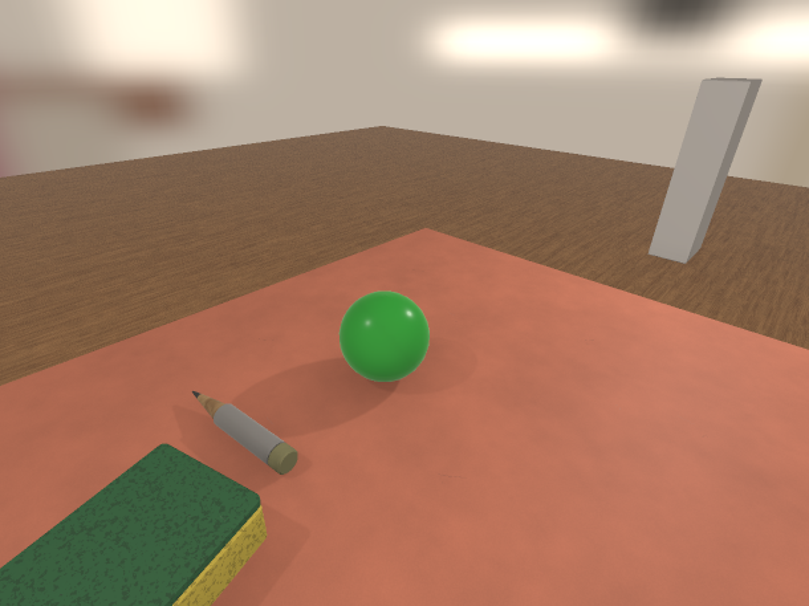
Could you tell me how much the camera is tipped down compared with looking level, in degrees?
29

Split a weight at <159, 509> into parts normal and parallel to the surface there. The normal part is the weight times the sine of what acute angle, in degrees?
90

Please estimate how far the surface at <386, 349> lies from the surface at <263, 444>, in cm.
9.6

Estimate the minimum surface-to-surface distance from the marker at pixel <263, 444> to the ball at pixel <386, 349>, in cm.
7.0

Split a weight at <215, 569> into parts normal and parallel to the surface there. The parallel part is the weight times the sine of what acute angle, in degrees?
89

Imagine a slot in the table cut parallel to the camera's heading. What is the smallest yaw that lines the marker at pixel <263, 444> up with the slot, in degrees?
55

